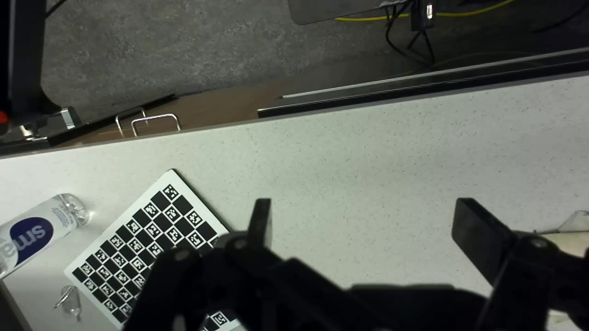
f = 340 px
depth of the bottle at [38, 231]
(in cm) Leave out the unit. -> 58.0
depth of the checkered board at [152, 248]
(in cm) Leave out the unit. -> 66.0
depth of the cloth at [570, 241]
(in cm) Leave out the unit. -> 44.1
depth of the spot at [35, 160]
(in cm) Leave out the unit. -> 64.8
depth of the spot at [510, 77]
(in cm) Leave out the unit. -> 45.8
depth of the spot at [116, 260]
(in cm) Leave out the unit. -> 69.5
